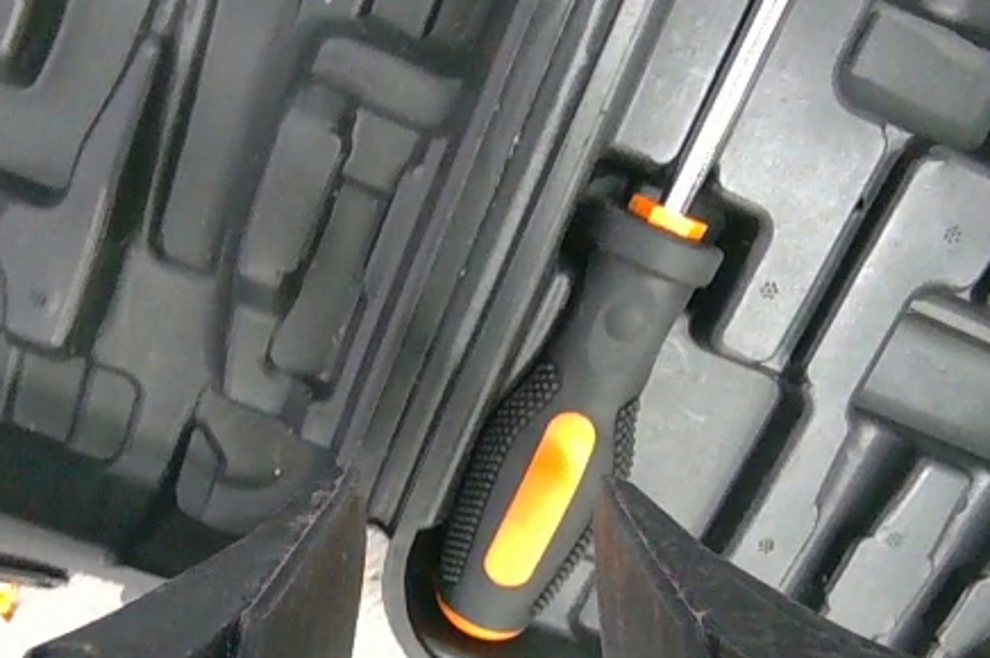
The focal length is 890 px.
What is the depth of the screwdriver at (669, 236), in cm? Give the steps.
True size ≈ 2.3 cm
Endpoints: (611, 207), (720, 262)
Apparent size = √((720 - 611)² + (262 - 207)²) = 122 px
Depth = focal length · true size / apparent size = 890 · 2.3 / 122 = 16.8 cm
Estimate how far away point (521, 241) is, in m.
0.156
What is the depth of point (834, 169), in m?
0.163
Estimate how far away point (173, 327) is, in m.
0.183
